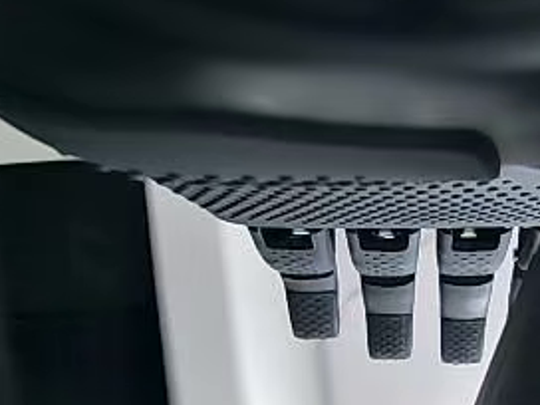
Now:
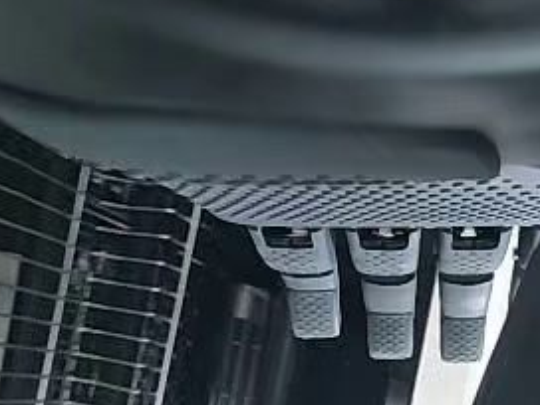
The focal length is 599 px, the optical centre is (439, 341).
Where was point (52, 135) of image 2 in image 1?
on the gripper
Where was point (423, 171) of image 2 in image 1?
on the gripper
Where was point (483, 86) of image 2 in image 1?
on the gripper
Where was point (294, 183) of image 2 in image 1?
on the gripper
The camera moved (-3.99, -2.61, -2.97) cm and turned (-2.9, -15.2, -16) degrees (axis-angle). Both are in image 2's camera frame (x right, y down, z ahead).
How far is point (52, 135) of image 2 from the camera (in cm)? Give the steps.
Match in image 1: it moves with the camera, so can't triangulate
Estimated depth ≈ 6.0 cm
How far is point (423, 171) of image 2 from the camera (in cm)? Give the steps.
Match in image 1: it moves with the camera, so can't triangulate
Estimated depth ≈ 6.4 cm
